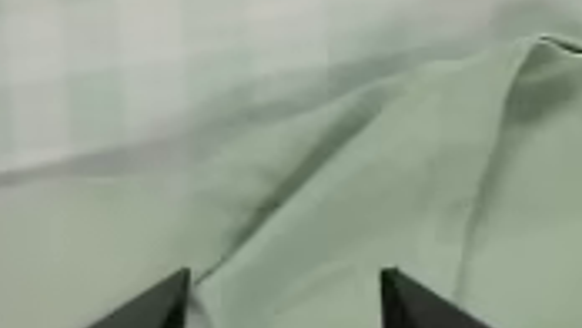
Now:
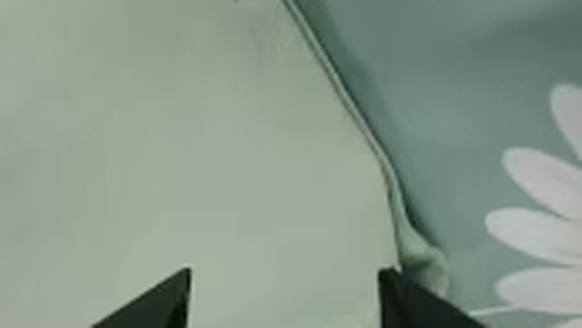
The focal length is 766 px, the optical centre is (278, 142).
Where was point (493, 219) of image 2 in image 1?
out of view
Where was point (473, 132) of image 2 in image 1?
out of view
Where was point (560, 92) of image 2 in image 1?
out of view
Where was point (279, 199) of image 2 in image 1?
out of view
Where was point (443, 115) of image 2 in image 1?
out of view
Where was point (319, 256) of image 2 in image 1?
out of view
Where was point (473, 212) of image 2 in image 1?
out of view
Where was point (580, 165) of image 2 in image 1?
out of view
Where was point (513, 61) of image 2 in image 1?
out of view
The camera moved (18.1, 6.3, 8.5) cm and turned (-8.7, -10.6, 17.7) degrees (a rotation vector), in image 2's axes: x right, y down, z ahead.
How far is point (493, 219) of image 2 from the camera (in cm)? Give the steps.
In image 1: out of view, so can't triangulate
Depth ≈ 22.1 cm
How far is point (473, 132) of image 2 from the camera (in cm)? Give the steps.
In image 1: out of view, so can't triangulate
Depth ≈ 21.8 cm
